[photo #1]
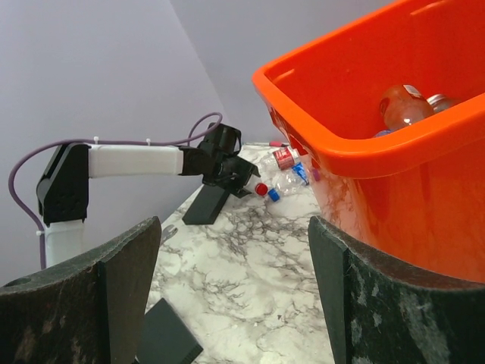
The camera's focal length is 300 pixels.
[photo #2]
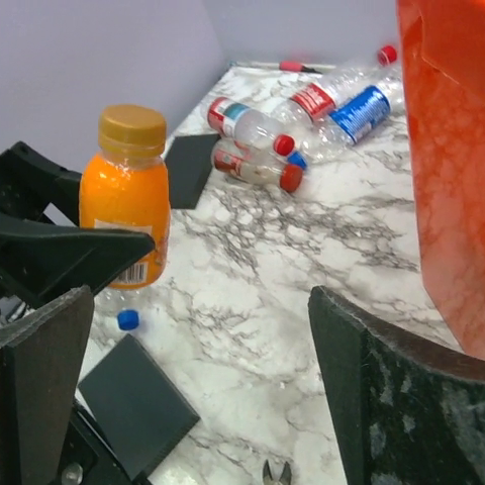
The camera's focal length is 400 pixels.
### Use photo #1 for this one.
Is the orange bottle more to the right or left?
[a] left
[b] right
b

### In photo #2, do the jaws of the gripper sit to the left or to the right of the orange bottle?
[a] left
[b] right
b

